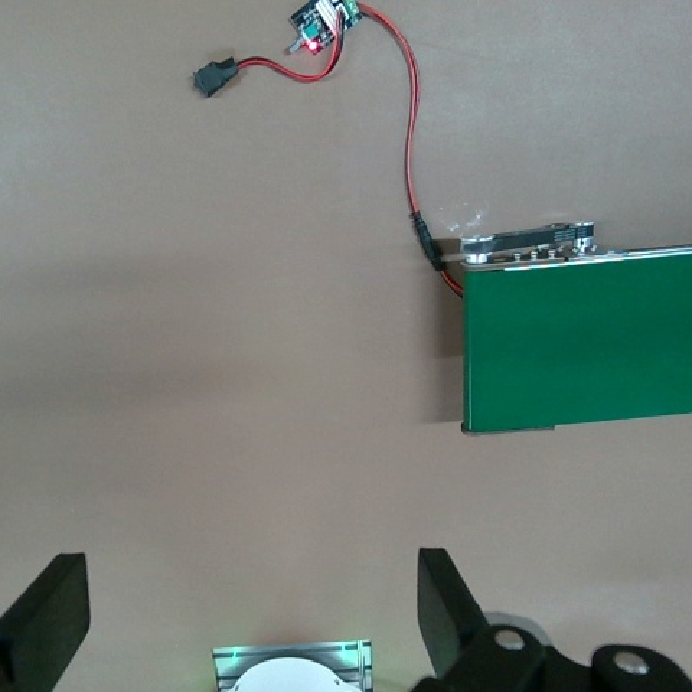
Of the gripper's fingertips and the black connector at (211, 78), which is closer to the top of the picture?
the black connector at (211, 78)
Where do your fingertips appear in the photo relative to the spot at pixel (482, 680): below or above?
above
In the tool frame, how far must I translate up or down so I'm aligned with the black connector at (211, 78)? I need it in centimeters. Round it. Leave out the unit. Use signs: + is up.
26
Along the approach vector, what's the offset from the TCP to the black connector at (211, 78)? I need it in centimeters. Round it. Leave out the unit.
33
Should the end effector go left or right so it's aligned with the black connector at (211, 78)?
left
